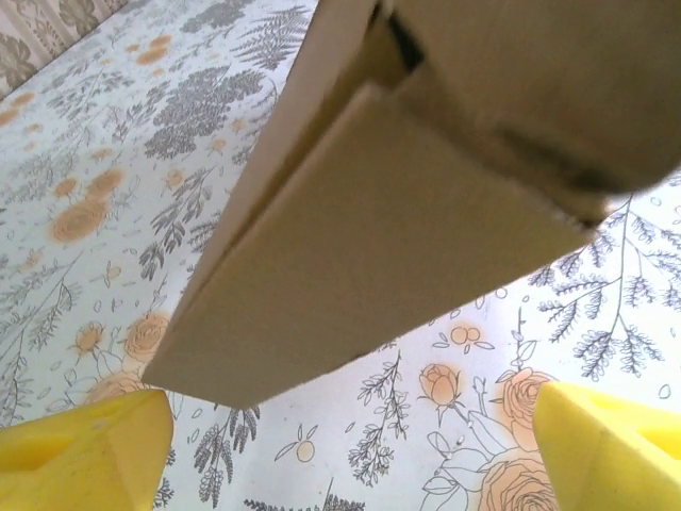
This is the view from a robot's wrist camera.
### What's the depth to the spot at <581, 277>? No need to be exact.
Roughly 0.20 m

### Estimate the real-world distance between the spot at <199, 451> and the spot at <268, 212>. No need to be exact.
Roughly 0.16 m

### camera distance: the spot at <476, 287> less than the spot at <288, 399>? Return a boolean.
True

### the depth at the spot at <199, 451>? No need to be exact.
Roughly 0.19 m

